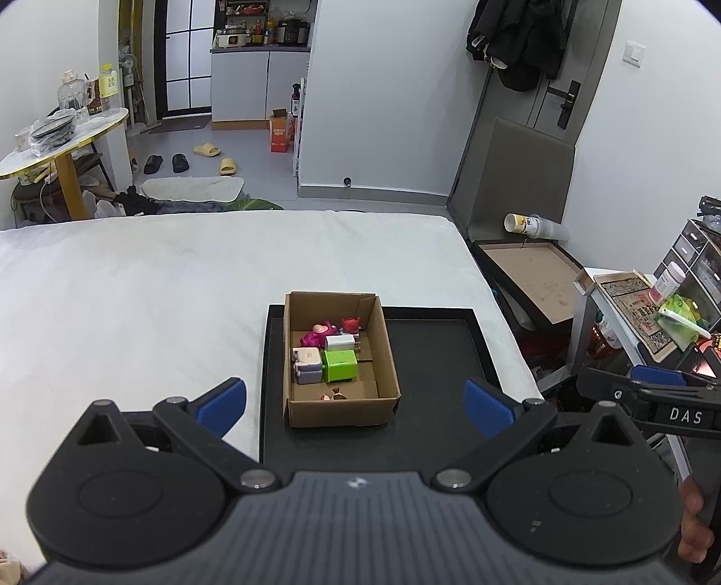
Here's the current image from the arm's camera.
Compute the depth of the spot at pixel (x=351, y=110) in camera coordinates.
1534 mm
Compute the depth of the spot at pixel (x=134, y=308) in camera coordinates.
585 mm
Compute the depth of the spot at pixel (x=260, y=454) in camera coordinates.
432 mm
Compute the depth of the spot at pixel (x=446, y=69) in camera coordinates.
1376 mm
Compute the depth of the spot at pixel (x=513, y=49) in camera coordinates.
949 mm
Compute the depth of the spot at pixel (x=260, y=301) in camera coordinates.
650 mm
